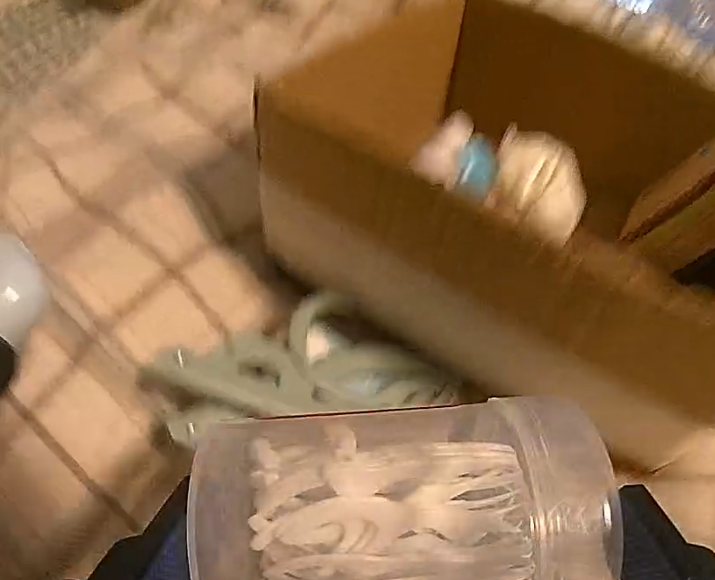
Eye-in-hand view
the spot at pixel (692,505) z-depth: 18.5 centimetres
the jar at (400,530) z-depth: 9.1 centimetres
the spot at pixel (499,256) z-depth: 17.6 centimetres
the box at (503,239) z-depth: 17.0 centimetres
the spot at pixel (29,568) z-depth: 15.4 centimetres
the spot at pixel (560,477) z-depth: 9.6 centimetres
